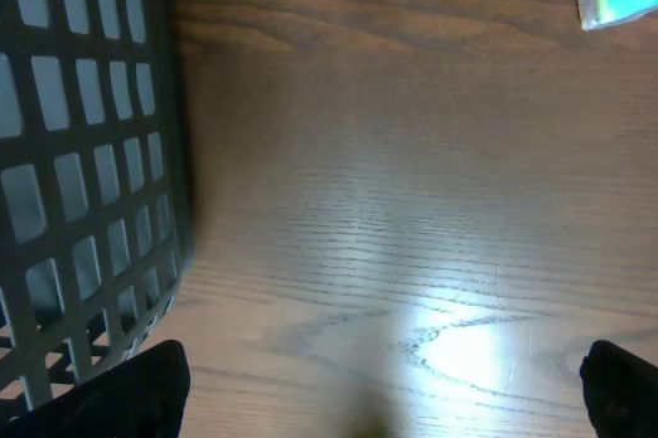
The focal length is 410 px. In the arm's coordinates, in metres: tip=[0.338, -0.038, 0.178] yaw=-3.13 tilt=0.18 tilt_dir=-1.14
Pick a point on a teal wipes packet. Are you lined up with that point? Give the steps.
Teal wipes packet: at (600, 16)
Where the gripper would land: (400, 190)
Error right in the image ≈ 0.100 m
Error up in the image ≈ 0.101 m
Image right, in the arm's axes = (cos(yaw), sin(yaw)) = (cos(-3.13), sin(-3.13)) = (-1.000, -0.012)
Image up, in the arm's axes = (-sin(yaw), cos(yaw)) = (0.012, -1.000)
Move = error right × image right + error up × image up = 0.100 × (-1.000, -0.012) + 0.101 × (0.012, -1.000) = (-0.099, -0.102) m
New position = tip + move = (0.338, -0.038) + (-0.099, -0.102) = (0.239, -0.140) m
Length of the move = √((-0.099)² + (-0.102)²) = 0.142 m
Lined up (within 0.02 m)? 0.142 ≥ 0.02, so no
